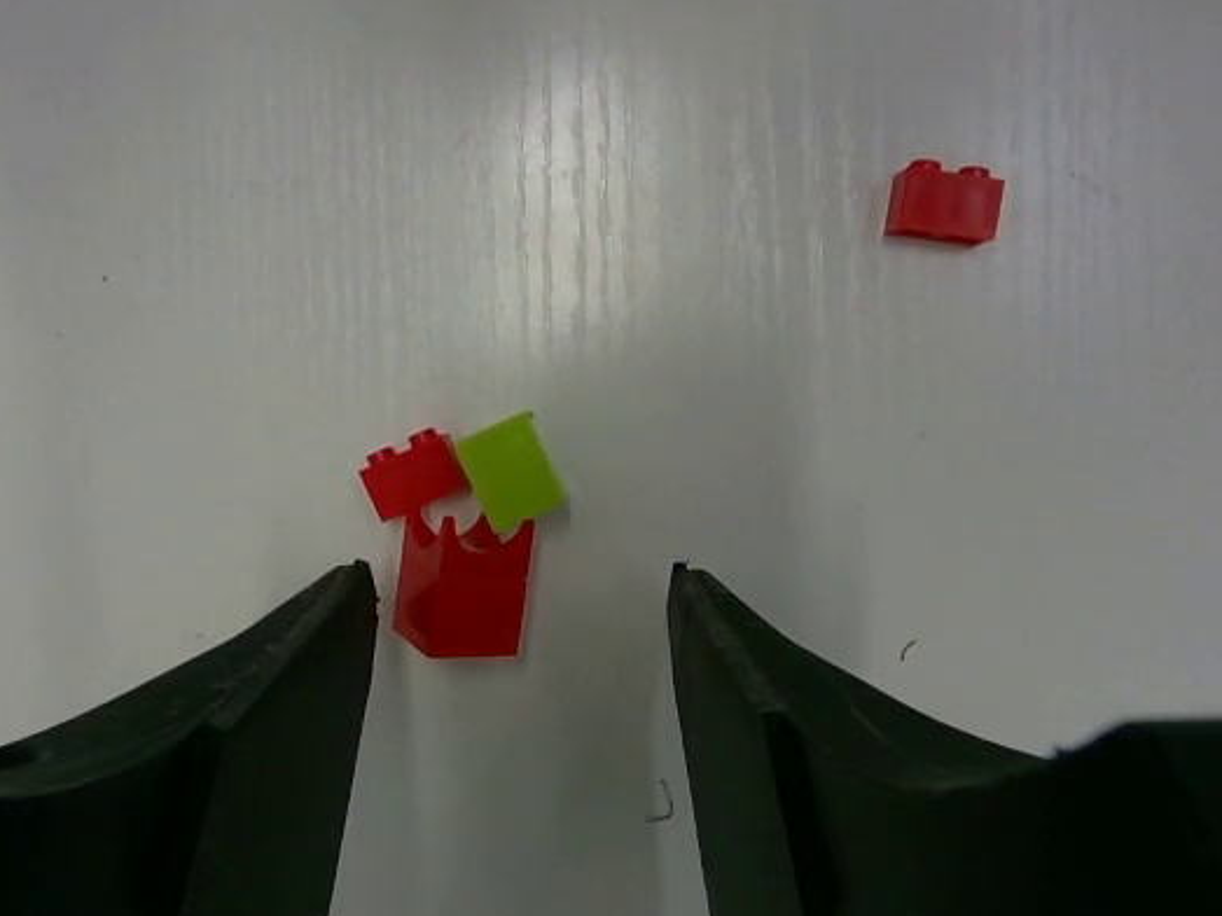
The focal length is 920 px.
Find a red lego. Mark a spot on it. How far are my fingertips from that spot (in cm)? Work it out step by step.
Where the fingertips would meet: at (518, 594), depth ≈ 14.9 cm
Red lego: at (938, 204), depth ≈ 14.7 cm
Ahead = object depth - fingertip depth = 14.7 - 14.9 = -0.2 cm
Right of the fingertips ≈ 6.8 cm
Down from the fingertips ≈ -6.3 cm
Total distance = √(ahead² + right² + down²) = √((-0.2)² + 6.8² + (-6.3)²) = 9.3 cm
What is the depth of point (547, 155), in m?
0.15
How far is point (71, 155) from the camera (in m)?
0.16
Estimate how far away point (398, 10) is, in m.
0.15
